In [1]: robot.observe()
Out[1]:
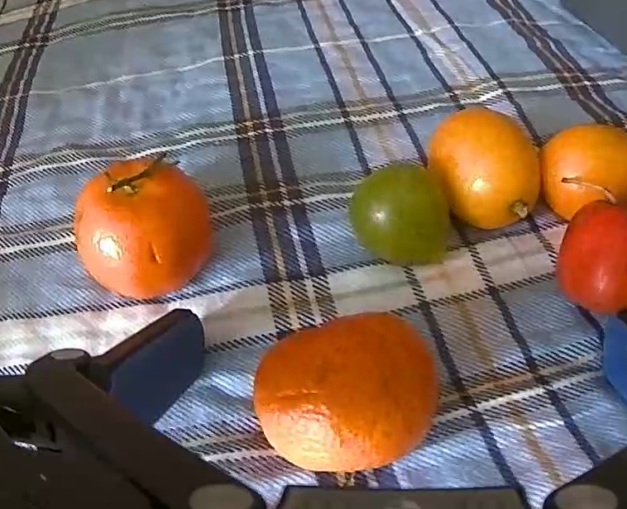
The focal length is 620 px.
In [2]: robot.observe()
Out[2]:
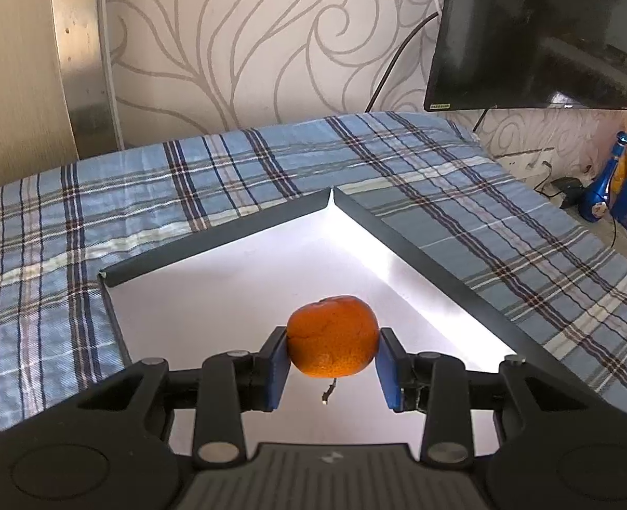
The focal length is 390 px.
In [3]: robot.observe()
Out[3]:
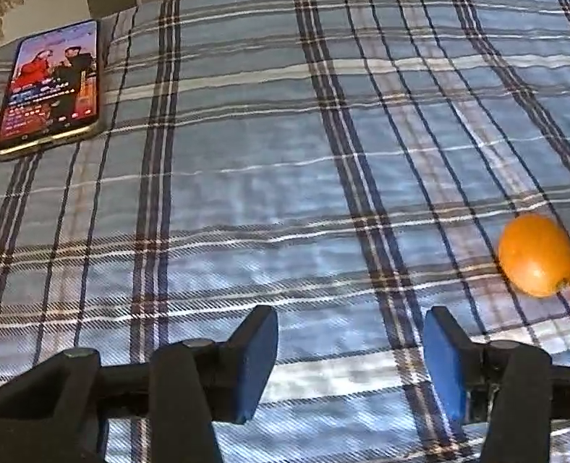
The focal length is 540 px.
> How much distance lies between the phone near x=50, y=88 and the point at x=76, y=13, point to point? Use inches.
The distance is about 8.1 in.
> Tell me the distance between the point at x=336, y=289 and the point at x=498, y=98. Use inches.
I'd say 7.1 in.
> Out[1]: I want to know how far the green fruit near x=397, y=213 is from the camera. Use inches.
Estimated at 6.5 in.
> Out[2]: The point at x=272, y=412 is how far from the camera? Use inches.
7.4 in, roughly.
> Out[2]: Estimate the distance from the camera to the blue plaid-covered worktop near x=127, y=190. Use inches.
Roughly 12.6 in from the viewpoint.
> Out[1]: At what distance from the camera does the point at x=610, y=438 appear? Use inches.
Approximately 5.1 in.
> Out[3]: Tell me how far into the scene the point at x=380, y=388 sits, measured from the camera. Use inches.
Depth: 7.9 in.
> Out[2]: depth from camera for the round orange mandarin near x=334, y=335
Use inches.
Around 5.2 in.
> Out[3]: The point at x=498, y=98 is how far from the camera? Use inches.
Roughly 12.6 in.
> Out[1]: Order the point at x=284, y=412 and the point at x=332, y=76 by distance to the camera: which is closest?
Pretty sure it's the point at x=284, y=412.
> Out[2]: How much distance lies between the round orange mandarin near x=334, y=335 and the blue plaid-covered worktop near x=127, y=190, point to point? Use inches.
I'd say 10.7 in.
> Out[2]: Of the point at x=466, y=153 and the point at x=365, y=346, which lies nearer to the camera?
It looks like the point at x=365, y=346 is nearer.
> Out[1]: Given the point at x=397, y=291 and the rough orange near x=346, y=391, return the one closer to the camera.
The closer one is the rough orange near x=346, y=391.
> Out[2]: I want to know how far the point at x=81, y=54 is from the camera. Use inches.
I'd estimate 12.8 in.
